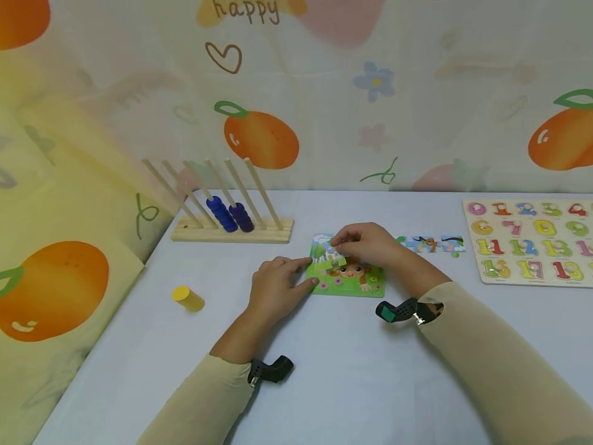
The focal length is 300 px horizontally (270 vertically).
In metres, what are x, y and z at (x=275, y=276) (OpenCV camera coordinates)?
(-0.034, 0.102, 0.523)

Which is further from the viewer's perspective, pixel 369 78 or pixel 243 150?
pixel 243 150

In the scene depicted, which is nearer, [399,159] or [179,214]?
[399,159]

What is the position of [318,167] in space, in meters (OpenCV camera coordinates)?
(0.050, -0.136, 0.667)

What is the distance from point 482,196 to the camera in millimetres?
612

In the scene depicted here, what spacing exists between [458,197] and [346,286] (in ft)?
1.12

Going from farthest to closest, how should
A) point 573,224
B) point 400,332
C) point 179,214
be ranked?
1. point 179,214
2. point 573,224
3. point 400,332

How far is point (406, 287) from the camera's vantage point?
16.98 inches

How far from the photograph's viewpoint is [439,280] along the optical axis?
0.40m

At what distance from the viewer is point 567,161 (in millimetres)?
524

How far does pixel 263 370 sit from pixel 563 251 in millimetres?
564

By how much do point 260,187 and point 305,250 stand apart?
0.544ft

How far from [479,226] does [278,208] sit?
44.6cm

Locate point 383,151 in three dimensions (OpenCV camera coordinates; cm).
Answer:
(17.7, -16.1, 58.9)

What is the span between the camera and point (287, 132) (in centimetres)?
60.1

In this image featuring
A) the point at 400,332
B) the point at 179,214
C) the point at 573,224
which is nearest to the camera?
the point at 400,332

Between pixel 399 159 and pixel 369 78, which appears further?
pixel 399 159

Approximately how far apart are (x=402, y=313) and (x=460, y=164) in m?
0.39

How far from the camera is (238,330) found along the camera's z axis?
1.536 ft

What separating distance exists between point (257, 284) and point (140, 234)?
31.2cm

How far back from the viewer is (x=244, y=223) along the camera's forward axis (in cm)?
65.4

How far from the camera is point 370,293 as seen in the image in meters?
0.52

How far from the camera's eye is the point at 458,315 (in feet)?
1.16
